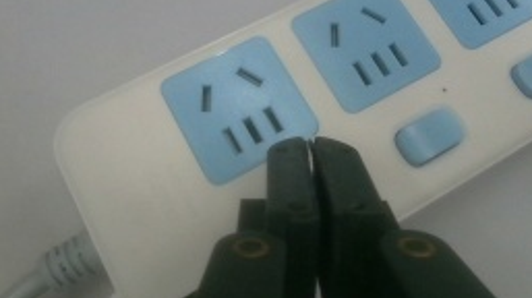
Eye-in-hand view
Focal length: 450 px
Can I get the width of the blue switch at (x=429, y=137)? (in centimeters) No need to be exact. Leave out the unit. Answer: 1
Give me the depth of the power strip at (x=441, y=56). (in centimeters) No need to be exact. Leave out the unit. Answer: 13
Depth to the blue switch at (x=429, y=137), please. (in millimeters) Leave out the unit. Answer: 124
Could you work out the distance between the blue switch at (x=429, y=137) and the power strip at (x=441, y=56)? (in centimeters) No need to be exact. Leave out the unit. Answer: 3
